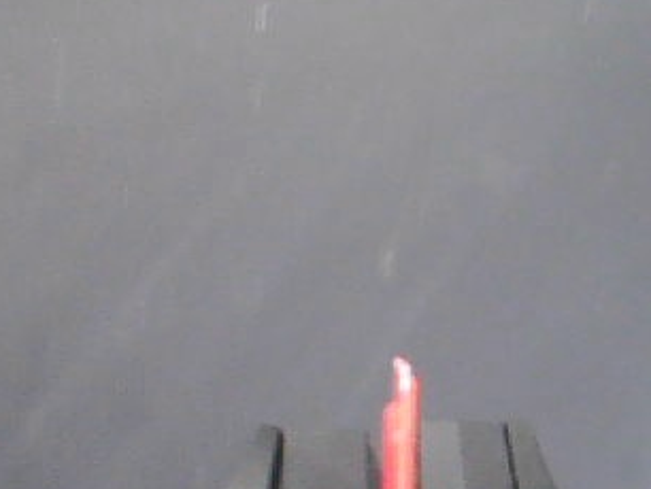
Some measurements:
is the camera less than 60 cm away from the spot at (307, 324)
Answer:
Yes.
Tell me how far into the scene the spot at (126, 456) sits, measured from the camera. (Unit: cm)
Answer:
23.3 cm.
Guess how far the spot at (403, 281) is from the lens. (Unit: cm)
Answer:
25.9 cm.
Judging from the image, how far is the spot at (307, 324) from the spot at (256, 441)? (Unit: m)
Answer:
0.140 m.
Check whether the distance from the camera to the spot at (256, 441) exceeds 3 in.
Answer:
Yes.
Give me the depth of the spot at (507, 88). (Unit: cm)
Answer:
30.1 cm.
